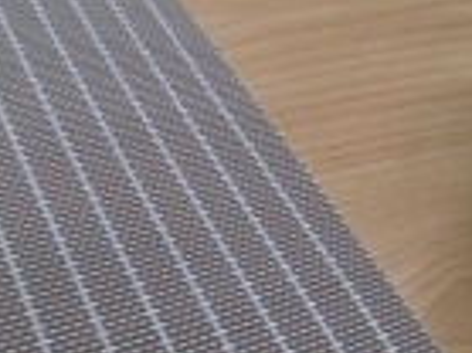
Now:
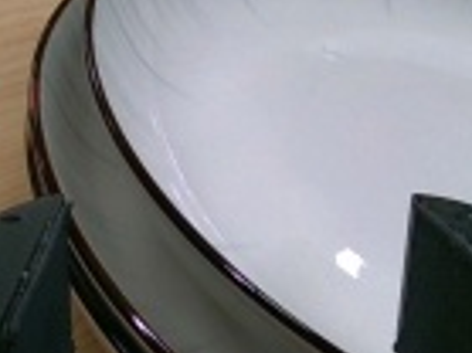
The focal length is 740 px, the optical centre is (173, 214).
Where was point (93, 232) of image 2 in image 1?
out of view
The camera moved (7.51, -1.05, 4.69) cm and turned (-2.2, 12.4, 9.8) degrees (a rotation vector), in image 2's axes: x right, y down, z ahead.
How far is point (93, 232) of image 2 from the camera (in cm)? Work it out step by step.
Match in image 1: out of view, so can't triangulate
Depth by eye ~ 10.5 cm
